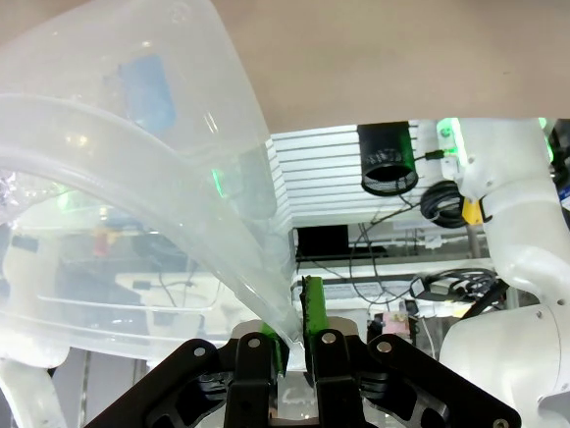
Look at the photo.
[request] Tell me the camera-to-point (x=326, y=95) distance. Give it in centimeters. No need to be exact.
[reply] 29 cm
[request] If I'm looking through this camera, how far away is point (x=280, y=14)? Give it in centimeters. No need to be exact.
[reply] 22 cm
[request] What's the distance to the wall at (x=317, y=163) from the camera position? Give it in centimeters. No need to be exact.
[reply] 63 cm
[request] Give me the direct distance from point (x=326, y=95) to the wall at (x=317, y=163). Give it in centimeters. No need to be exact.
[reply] 34 cm
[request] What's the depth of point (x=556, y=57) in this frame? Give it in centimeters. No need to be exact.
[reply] 21 cm
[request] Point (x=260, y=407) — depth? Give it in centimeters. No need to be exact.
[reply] 8 cm
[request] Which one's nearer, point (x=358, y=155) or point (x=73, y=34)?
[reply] point (x=73, y=34)
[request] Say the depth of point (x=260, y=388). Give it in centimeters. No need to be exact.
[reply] 9 cm
